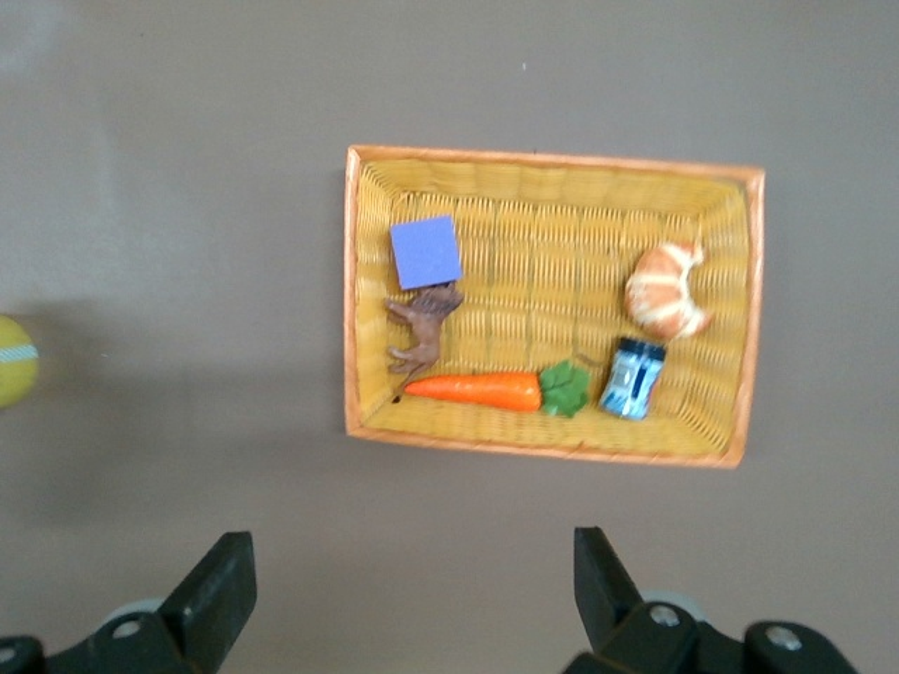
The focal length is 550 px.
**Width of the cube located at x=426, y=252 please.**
Approx. 0.060 metres.

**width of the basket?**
Approx. 0.394 metres.

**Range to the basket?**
Approx. 0.568 metres.

